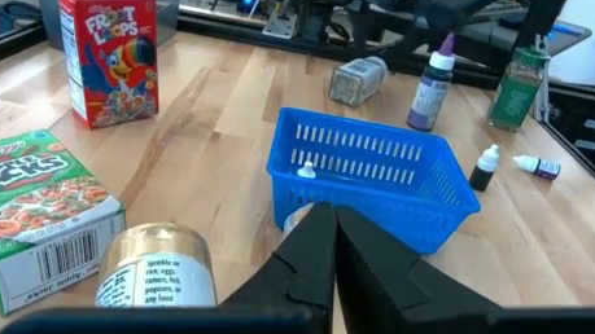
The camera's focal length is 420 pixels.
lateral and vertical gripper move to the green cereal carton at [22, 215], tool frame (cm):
left by 17.6 / down by 6.9
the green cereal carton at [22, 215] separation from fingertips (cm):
22.8
